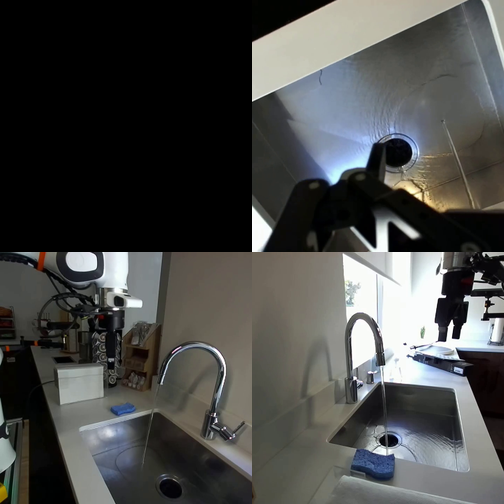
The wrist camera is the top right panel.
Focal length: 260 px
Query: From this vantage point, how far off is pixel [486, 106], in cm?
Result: Pixel [486, 106] sits about 61.4 cm away.
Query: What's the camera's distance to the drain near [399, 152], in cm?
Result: Depth: 67.9 cm.
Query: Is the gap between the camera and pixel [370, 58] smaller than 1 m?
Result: Yes.
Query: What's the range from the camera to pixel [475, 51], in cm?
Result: The depth is 56.8 cm.
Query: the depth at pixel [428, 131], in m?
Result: Pixel [428, 131] sits about 0.651 m away.
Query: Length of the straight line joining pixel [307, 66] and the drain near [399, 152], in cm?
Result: Approximately 34.2 cm.
